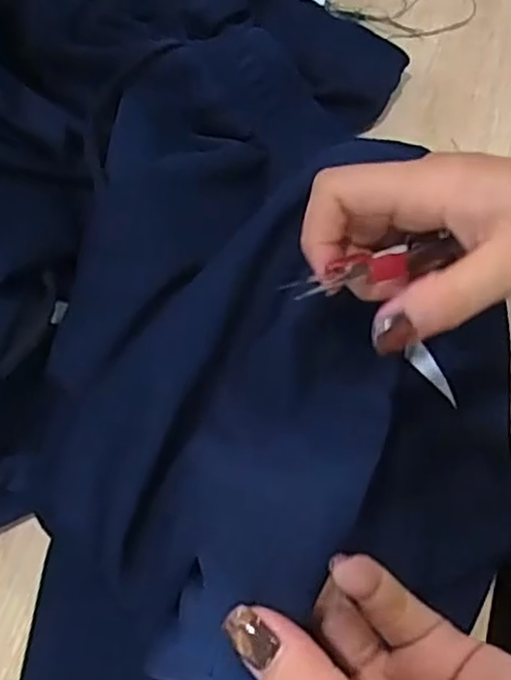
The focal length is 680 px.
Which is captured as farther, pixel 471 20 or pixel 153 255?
pixel 471 20

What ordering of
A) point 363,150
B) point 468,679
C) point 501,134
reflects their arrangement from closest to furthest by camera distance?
point 468,679 < point 363,150 < point 501,134

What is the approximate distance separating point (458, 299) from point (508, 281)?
0.064 ft

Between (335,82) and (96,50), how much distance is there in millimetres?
154

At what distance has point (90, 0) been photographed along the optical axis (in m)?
0.402

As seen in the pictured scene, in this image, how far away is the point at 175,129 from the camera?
371 millimetres

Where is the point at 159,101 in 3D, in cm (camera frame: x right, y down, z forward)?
(-5.3, -13.3, 37.0)

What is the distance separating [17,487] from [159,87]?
22.2 cm

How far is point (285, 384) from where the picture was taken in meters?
0.314

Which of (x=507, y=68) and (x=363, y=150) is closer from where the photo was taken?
(x=363, y=150)

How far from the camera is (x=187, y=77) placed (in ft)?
1.201

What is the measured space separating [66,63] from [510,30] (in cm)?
32.7

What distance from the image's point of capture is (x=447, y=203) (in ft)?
0.789

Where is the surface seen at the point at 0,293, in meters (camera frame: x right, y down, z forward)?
(-0.127, -0.025, 0.355)

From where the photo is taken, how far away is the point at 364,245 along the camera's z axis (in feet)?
0.901

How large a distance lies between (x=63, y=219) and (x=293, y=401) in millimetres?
166

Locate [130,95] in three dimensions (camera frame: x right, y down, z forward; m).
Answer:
(-0.068, -0.135, 0.368)

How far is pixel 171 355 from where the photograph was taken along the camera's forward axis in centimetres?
33.5

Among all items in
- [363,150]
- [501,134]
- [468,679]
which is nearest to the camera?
[468,679]

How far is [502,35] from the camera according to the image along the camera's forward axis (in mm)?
483

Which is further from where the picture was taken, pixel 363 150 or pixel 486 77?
pixel 486 77

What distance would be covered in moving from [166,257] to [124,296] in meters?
0.028

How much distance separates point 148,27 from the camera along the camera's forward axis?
41.7cm
